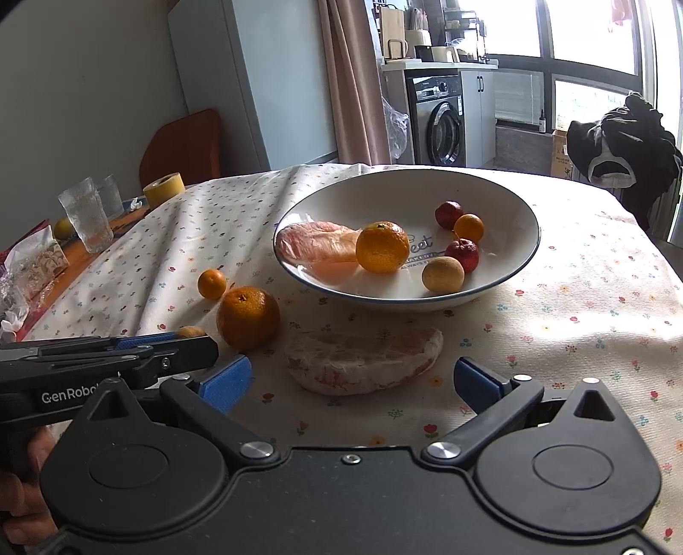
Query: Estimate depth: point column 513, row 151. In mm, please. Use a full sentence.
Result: The z-distance from the camera to point column 513, row 151 is 2236mm.
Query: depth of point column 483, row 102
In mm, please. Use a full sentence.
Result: The camera sees point column 483, row 102 at a depth of 1963mm.
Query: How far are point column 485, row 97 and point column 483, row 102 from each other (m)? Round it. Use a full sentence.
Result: The Euclidean distance from point column 485, row 97 to point column 483, row 102 measures 0.06m.
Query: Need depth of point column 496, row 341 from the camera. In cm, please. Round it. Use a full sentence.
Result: In camera coordinates, point column 496, row 341 has a depth of 17cm.
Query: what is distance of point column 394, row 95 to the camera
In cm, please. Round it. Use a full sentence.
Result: Point column 394, row 95 sits 136cm from the camera.
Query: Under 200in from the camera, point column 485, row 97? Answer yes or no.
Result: Yes.
